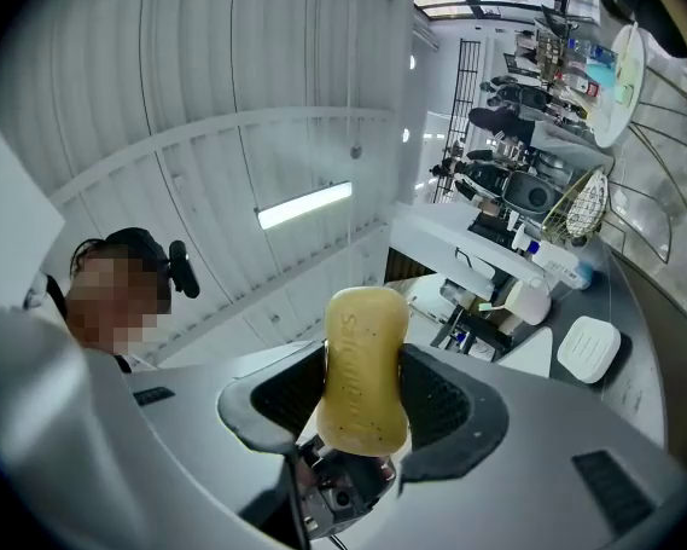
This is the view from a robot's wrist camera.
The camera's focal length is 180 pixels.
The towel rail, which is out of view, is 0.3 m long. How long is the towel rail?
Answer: The towel rail is 0.3 m long.
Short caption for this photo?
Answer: Gripper holding a yellow soap bar
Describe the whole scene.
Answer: A wrist camera's fisheye view shows dark gripper jaws holding a yellow bar of soap. A person with a blurred face and a dark cap is at the left, under a white ribbed ceiling with a lit lamp. On the right are a dark counter with a white soap dish and other items, and a cluttered room beyond.
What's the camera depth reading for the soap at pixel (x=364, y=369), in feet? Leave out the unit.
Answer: 0.3
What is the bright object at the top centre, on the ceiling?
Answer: A long light fixture
